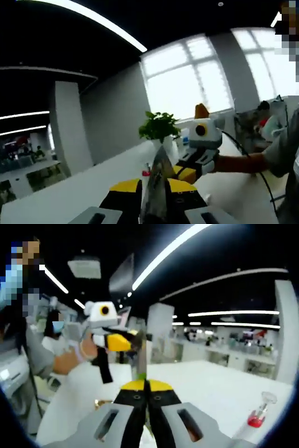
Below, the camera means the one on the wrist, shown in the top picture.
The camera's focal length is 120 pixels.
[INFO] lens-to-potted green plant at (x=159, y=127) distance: 0.98 m
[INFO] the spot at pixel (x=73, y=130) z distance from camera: 2.38 m
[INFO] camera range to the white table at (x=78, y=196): 0.40 m
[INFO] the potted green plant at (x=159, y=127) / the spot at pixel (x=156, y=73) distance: 1.94 m
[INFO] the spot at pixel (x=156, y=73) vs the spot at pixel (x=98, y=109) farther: the spot at pixel (x=98, y=109)
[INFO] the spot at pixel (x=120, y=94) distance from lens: 3.01 m
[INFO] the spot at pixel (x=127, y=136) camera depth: 2.91 m
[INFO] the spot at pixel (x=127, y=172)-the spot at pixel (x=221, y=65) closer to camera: the spot at pixel (x=127, y=172)
